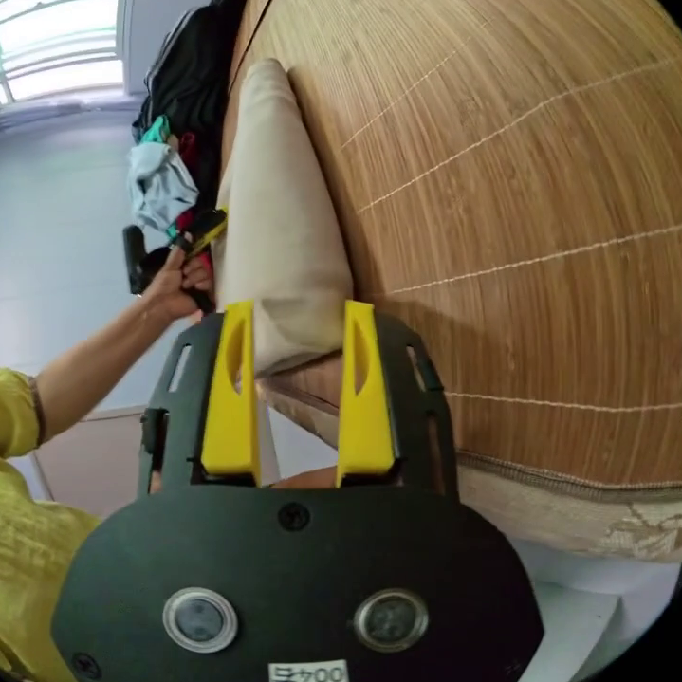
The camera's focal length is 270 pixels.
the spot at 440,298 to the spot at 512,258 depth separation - 0.047 m.
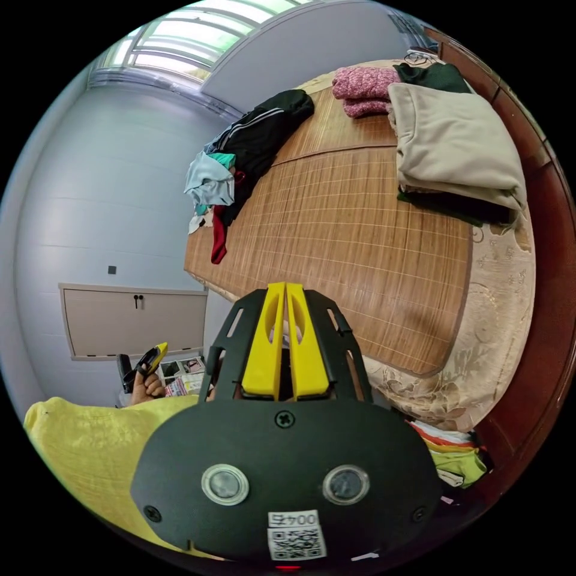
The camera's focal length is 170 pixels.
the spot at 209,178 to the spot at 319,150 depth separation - 0.242 m.
